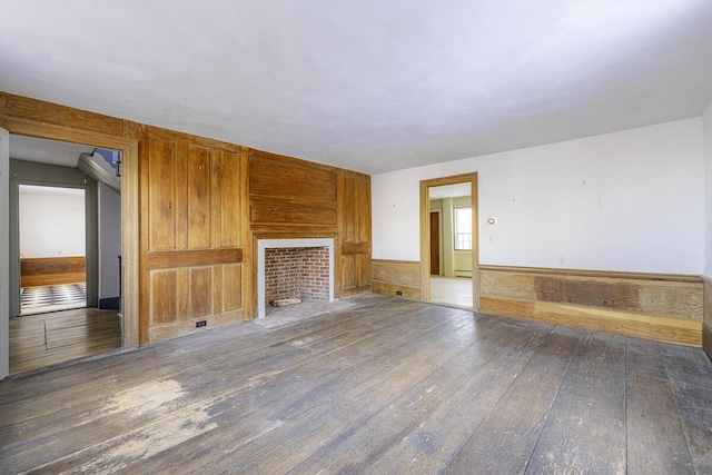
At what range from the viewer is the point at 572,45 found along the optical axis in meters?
2.03

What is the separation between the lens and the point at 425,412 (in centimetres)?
208

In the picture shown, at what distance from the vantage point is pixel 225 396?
2.31m

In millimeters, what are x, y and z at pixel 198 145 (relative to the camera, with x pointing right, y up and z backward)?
(-2021, 1186, -3912)

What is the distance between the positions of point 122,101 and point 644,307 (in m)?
6.02

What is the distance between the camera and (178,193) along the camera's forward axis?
12.3 feet

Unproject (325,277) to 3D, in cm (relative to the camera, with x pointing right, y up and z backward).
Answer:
(-57, -75, -571)

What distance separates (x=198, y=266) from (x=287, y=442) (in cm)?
279

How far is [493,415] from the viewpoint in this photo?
2041 mm

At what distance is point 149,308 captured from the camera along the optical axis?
138 inches

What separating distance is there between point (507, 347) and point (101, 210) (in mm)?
6495

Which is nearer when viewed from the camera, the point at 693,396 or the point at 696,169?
the point at 693,396

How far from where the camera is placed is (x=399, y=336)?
3650mm

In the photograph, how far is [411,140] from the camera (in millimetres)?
4086

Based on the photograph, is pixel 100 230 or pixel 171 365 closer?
pixel 171 365

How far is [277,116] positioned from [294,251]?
3.13 metres

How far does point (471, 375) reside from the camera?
8.61 ft

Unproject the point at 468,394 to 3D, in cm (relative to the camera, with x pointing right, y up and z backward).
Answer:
(86, -119, -231)

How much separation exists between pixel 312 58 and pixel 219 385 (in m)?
2.63

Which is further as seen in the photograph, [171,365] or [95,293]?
[95,293]

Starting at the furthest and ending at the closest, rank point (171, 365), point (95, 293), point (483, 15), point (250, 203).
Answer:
point (95, 293) > point (250, 203) > point (171, 365) > point (483, 15)

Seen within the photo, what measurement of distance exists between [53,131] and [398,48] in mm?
3326

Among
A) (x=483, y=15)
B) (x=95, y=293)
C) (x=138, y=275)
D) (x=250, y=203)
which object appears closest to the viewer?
(x=483, y=15)
